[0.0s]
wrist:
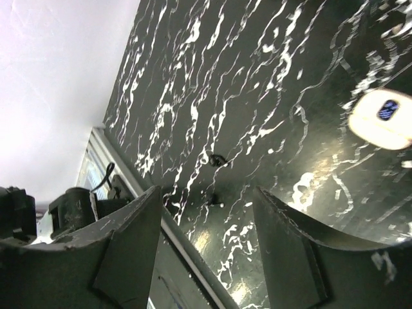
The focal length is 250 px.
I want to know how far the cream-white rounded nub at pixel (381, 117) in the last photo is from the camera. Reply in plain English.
21.6cm, roughly.

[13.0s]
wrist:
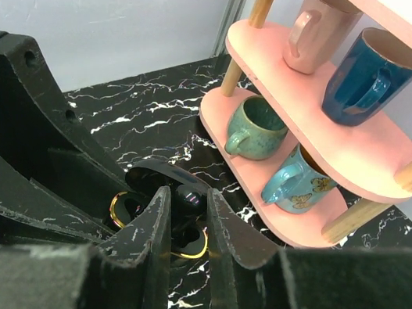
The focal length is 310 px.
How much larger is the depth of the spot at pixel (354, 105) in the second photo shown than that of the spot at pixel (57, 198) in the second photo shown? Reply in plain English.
Something like 24.4cm.

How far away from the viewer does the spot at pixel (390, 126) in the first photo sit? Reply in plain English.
About 20.8cm from the camera.

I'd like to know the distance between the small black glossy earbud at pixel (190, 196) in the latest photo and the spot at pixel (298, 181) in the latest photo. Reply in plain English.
Around 35.7cm.

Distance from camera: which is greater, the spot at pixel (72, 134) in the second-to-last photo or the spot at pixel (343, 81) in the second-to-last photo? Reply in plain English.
The spot at pixel (72, 134) in the second-to-last photo, I'd say.

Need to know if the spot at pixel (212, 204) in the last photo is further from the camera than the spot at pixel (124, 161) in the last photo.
No

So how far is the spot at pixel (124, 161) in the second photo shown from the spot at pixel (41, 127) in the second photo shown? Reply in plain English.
The distance is about 40.5cm.

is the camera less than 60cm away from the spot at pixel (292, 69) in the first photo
Yes

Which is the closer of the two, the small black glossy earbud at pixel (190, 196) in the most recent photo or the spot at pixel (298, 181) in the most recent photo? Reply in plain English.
The nearer one is the small black glossy earbud at pixel (190, 196) in the most recent photo.

